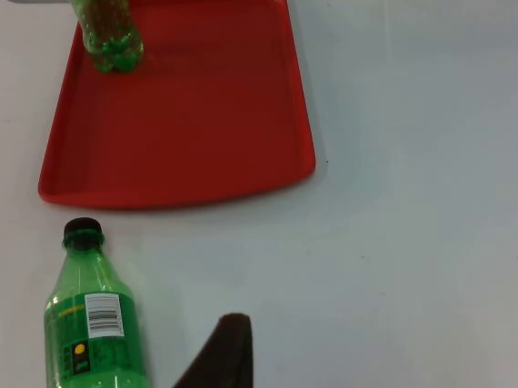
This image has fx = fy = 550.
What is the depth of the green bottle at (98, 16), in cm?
57.1
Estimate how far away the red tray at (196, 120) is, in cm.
58.4
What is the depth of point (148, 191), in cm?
51.4
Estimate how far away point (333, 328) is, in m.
0.420
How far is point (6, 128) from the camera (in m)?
0.586
